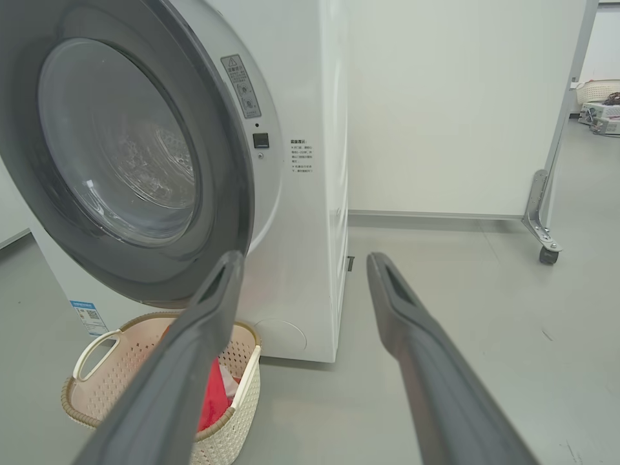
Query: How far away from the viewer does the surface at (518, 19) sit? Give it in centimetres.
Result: 85 centimetres.
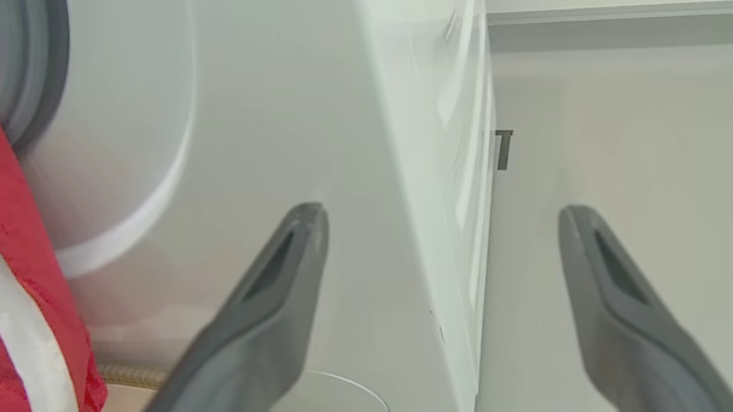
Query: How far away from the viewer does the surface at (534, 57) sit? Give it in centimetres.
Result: 93 centimetres.
